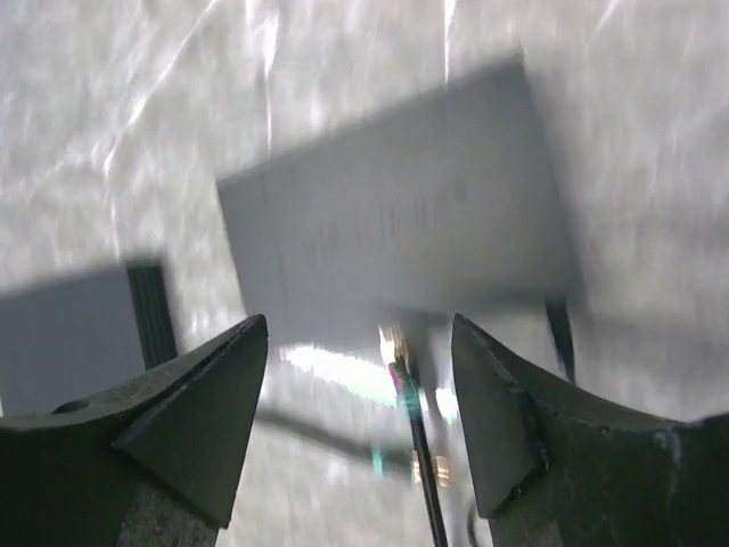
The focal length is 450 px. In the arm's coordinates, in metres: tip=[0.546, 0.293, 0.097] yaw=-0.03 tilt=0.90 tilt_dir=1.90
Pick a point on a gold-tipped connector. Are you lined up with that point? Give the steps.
Gold-tipped connector: pixel (439, 460)
Spot straight below the gripper: (411, 307)
Offset right in the picture ~ 0.007 m
Offset up in the picture ~ -0.078 m
Picture right, in the arm's axes = (cos(yaw), sin(yaw)) = (cos(-0.03), sin(-0.03)) = (1.000, -0.030)
Picture up, in the arm's axes = (-sin(yaw), cos(yaw)) = (0.030, 1.000)
Move = offset right * picture right + offset up * picture up = 0.007 * (1.000, -0.030) + (-0.078) * (0.030, 1.000) = (0.005, -0.078) m
Goal = tip + move = (0.546, 0.293) + (0.005, -0.078) = (0.551, 0.215) m
Length of the move = sqrt(0.005**2 + (-0.078)**2) = 0.078 m
Lined up (within 0.02 m)? 0.078 >= 0.02, so no
